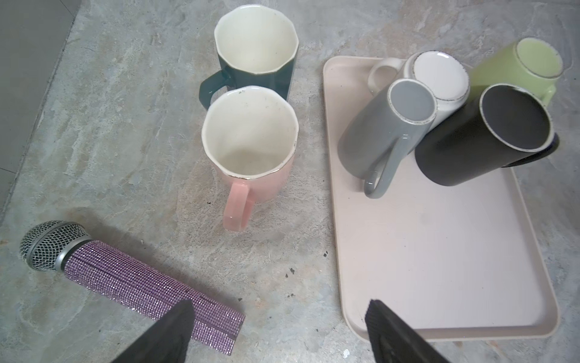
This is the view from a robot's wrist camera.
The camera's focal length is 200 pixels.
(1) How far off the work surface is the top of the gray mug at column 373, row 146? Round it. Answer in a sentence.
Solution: It reaches 11 centimeters.
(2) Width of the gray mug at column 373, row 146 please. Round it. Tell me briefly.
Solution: Around 7 centimeters across.
